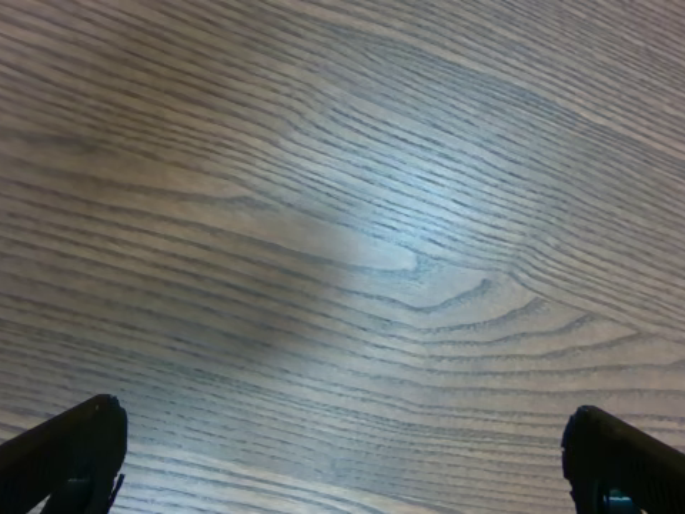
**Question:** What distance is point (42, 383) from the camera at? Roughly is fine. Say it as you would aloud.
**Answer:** Two hundred one millimetres.

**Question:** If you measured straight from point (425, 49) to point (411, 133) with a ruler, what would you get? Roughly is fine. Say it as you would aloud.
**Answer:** Thirty-seven millimetres.

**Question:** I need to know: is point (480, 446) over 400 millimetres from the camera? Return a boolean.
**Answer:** False

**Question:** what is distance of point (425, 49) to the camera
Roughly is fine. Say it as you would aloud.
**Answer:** Two hundred five millimetres.

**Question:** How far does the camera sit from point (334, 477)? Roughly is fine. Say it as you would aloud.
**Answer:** Two hundred twenty-eight millimetres.

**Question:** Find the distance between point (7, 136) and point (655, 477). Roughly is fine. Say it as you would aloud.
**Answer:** Two hundred thirty-one millimetres.

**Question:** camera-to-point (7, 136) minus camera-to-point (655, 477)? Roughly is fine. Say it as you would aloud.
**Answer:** One hundred seventeen millimetres.

